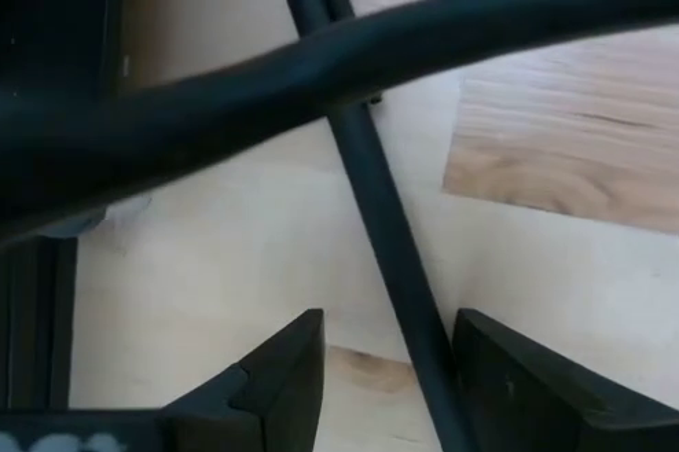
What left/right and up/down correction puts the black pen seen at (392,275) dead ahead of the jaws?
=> left by 0.0 inches; up by 0.5 inches
